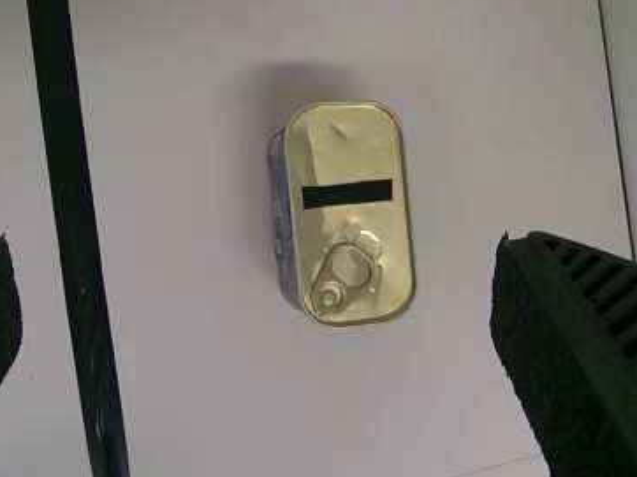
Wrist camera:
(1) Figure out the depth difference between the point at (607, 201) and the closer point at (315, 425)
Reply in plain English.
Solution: From the camera, the point at (607, 201) is more distant than the point at (315, 425) by 0.056 metres.
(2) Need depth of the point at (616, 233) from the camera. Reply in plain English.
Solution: The distance between the lens and the point at (616, 233) is 0.413 metres.
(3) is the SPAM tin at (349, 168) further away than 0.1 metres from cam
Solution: Yep
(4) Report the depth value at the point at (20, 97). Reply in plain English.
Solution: The camera is separated from the point at (20, 97) by 0.313 metres.
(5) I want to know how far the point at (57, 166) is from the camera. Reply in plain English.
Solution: The picture puts the point at (57, 166) at a depth of 0.318 metres.
